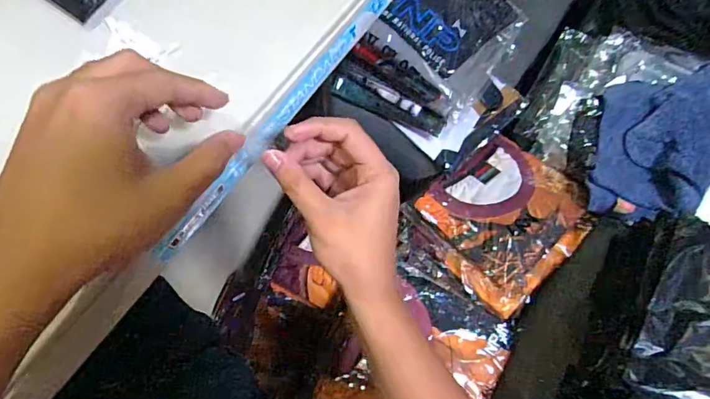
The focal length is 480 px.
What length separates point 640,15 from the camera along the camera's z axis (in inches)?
37.06

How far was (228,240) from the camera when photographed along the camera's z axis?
1.05 meters

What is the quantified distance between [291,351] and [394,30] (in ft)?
2.09

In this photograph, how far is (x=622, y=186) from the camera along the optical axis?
26.46 inches

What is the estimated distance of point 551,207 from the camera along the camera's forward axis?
695 millimetres

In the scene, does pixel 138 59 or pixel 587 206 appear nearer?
pixel 138 59

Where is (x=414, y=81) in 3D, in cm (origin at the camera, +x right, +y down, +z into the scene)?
(8.1, -16.1, 65.2)

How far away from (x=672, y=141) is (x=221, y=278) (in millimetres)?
865

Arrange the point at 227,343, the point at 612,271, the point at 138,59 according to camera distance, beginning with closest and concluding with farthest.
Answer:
the point at 138,59, the point at 612,271, the point at 227,343

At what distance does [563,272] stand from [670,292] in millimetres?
178

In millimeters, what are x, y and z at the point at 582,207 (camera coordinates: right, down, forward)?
(336, 12, 703)

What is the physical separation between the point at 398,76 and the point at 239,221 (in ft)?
1.79

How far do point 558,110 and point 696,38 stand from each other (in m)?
0.34

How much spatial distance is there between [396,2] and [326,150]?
1.172ft

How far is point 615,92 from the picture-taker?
711 millimetres

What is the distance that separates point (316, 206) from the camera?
0.33m

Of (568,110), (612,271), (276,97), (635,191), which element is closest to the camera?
(276,97)

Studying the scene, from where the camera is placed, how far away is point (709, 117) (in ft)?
2.12

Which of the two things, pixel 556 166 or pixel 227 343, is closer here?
pixel 556 166

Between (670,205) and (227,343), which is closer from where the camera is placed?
(670,205)

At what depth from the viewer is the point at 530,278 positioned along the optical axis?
0.66 meters

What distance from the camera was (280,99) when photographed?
1.243ft

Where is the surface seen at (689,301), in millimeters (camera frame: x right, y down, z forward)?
(358, 109, 509)
